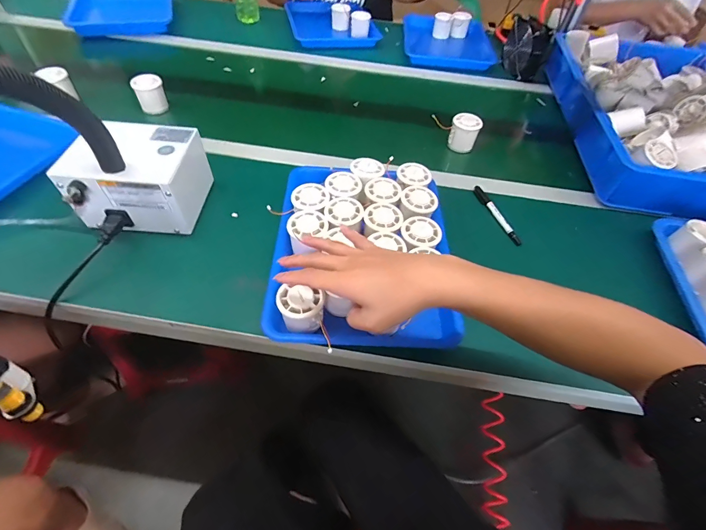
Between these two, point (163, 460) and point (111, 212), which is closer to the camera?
point (111, 212)

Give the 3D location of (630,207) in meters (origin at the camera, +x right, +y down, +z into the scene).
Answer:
(0.491, -0.102, 0.626)

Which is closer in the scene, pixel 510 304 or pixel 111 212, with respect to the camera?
pixel 510 304

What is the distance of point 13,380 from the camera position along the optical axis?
1.130 feet

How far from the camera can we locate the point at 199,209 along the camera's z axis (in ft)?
1.848

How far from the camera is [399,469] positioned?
529 millimetres

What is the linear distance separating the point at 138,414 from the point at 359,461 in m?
0.868

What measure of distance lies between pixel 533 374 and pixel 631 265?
0.313 metres

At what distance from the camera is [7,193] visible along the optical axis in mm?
574

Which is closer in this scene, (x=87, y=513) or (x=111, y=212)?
(x=111, y=212)

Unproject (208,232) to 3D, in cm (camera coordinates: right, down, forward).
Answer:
(-22.9, -5.1, 56.0)

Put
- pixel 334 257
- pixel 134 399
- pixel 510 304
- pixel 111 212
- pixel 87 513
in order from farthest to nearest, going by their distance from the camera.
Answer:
pixel 134 399, pixel 87 513, pixel 111 212, pixel 334 257, pixel 510 304

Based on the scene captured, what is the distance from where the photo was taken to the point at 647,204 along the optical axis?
61.1cm

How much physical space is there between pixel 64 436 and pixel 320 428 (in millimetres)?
931

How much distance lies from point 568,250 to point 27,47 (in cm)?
154.8

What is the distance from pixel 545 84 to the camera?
2.988 feet

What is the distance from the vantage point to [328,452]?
0.544 m

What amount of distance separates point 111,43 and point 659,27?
5.096 ft

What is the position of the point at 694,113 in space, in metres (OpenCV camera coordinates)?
(0.639, -0.283, 0.662)

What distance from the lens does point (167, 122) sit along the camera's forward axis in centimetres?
83.5

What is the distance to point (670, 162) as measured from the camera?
22.31 inches

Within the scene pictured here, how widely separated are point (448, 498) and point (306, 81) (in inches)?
50.17

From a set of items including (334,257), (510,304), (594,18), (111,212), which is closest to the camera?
(510,304)
